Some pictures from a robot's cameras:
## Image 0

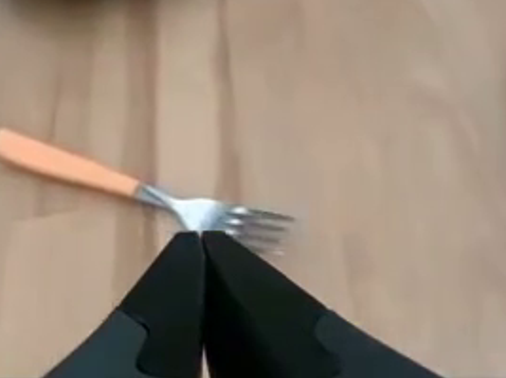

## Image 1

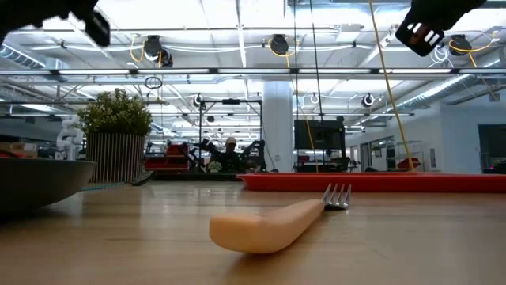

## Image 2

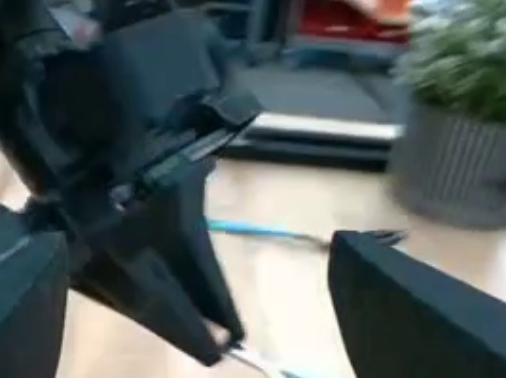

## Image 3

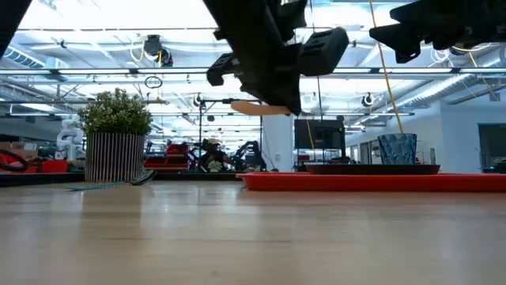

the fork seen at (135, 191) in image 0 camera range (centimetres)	33
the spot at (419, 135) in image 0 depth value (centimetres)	32
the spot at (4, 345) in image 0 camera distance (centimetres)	31
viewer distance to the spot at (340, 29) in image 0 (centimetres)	36
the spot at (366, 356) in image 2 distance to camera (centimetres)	10
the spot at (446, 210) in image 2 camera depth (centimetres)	62
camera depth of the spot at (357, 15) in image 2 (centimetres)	339
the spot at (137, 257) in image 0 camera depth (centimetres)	32
